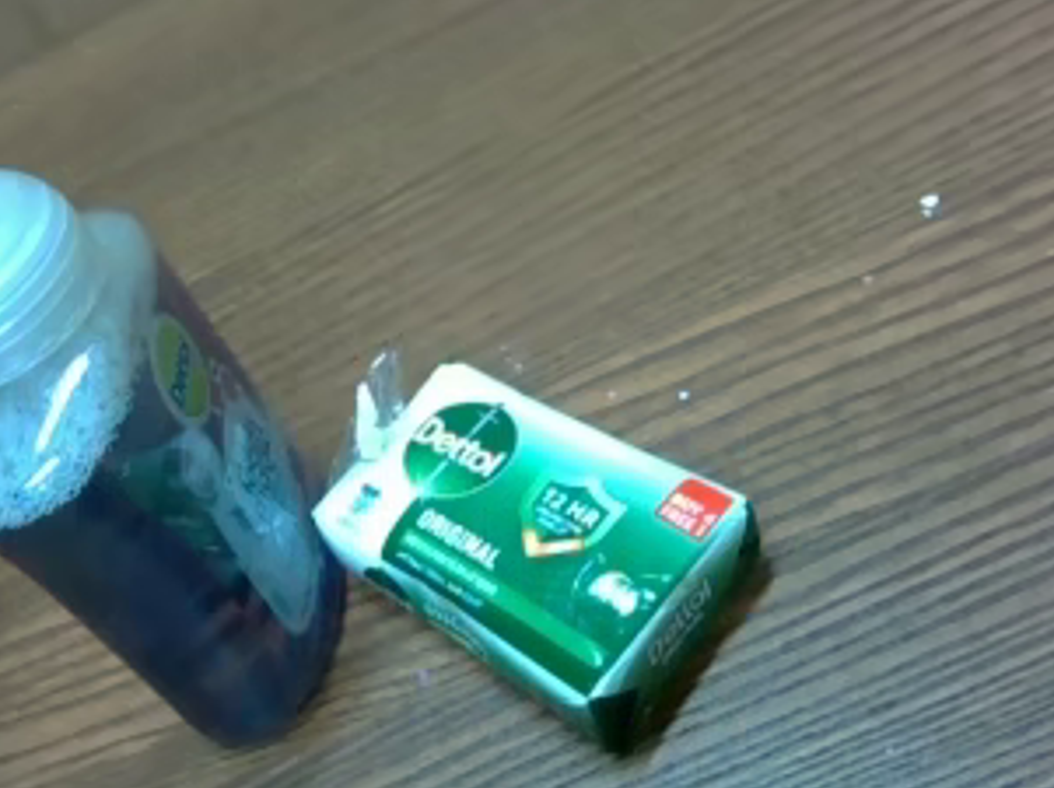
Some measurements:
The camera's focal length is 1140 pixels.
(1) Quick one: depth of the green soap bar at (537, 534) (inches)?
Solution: 9.4 inches.
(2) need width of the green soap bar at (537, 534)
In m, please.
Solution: 0.055 metres.
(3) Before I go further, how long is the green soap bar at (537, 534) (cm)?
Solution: 8.7 centimetres.
